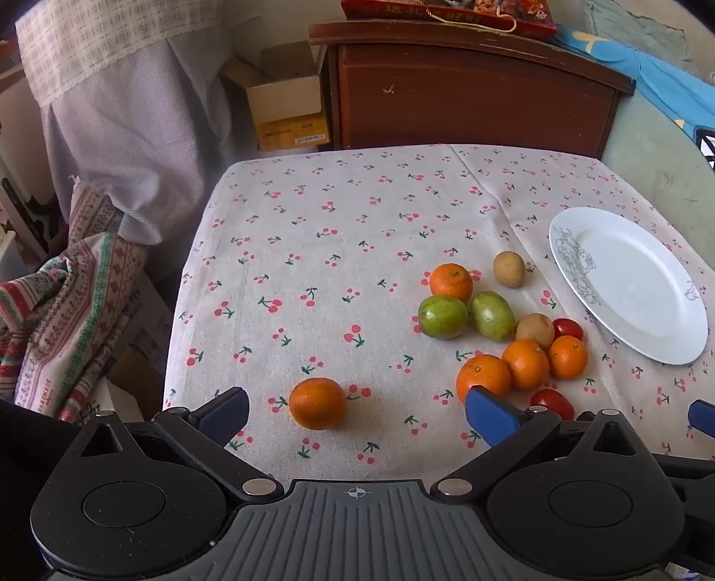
Is the claim 'the brown round fruit at x=537, y=327 is not on the left side of the photo' correct?
a. yes b. no
a.

If this photo were mirrored horizontally, which would appear on the left, the red tomato at x=552, y=398 or the orange fruit at x=316, y=402?
a. the orange fruit b. the red tomato
b.

Would sliding the orange fruit at x=316, y=402 a little leftward in the image bring it nearer to the red tomato at x=552, y=398?
a. yes b. no
b.

